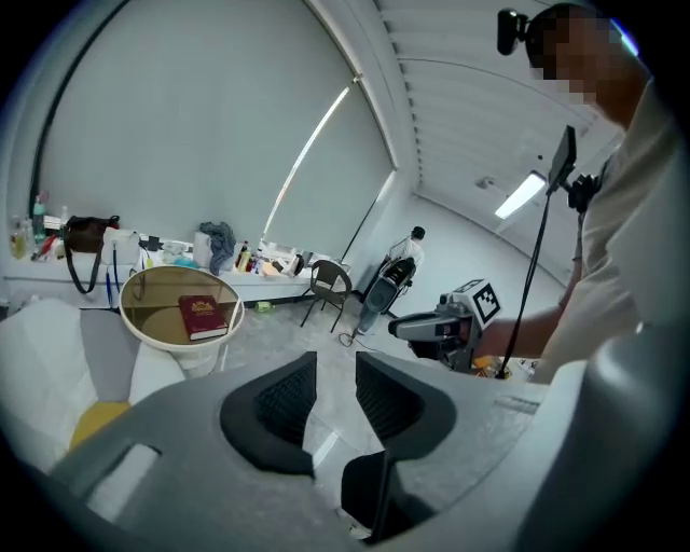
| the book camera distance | 0.52 m. |
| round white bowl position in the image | Not in the image. |
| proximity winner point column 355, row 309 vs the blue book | Not visible. |
